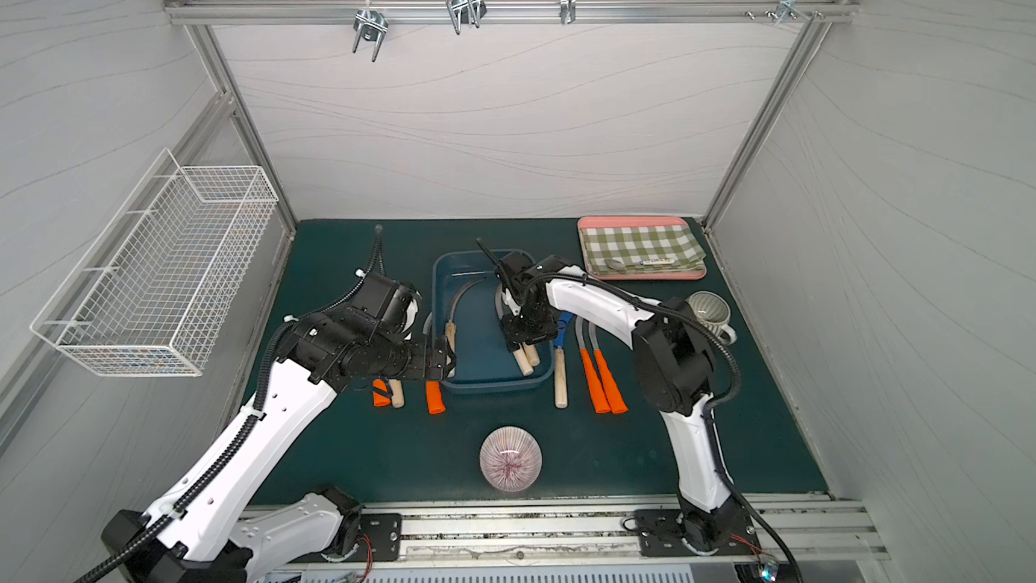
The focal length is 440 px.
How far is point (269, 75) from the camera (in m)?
0.93
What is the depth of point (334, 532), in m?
0.63
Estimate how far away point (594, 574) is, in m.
0.72
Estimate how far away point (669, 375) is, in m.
0.55
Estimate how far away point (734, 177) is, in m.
1.14
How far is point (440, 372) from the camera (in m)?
0.63
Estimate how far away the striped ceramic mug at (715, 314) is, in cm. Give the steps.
Actual size ~ 12.3 cm
Edge pixels: (694, 293), (736, 334)
Size in the image = sqrt((736 - 694)**2 + (334 - 293)**2) = 59 px
Distance from the camera = focal length * actual size / size in the image = 440 * 12.3 / 59 = 91.7 cm
